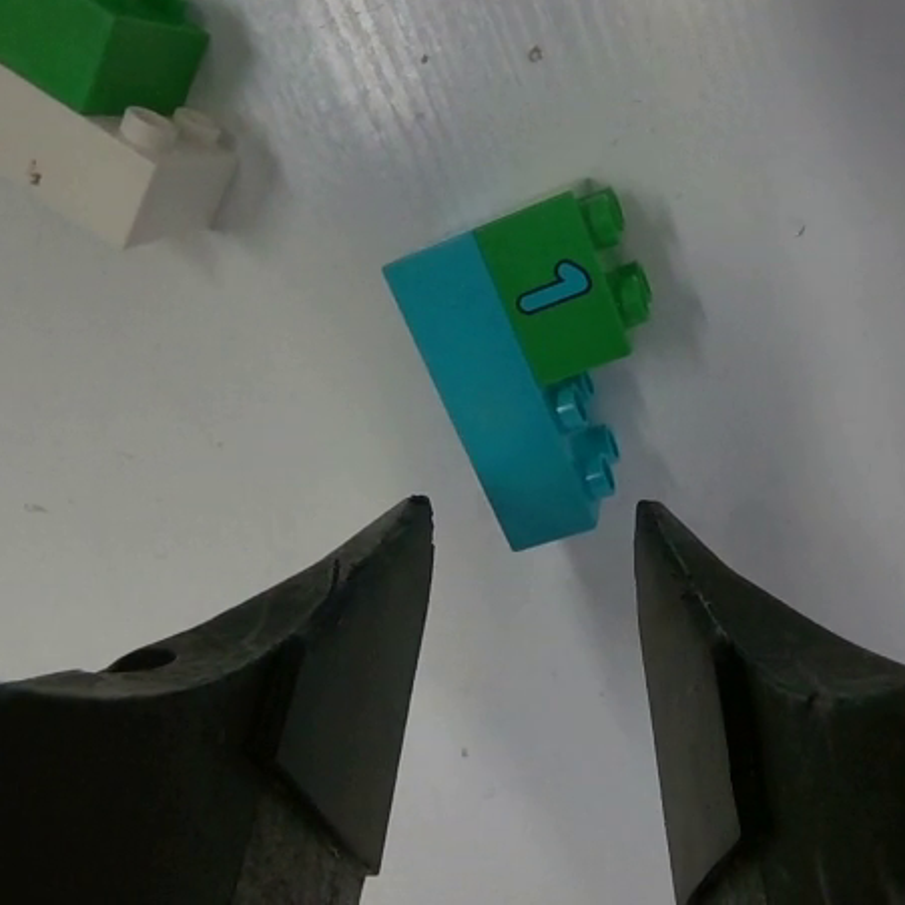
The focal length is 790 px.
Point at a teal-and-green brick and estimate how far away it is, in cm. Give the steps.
Position in the image: (504, 394)
Endpoints: (494, 220), (610, 494)
Size in pixels = √((610 − 494)² + (494 − 220)²) = 298 px
Real size ≈ 5.9 cm
Distance from the camera = focal length × real size / size in pixels = 790 × 5.9 / 298 = 15.6 cm
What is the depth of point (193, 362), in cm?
19.2
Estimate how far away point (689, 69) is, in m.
0.15
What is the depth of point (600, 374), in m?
0.18
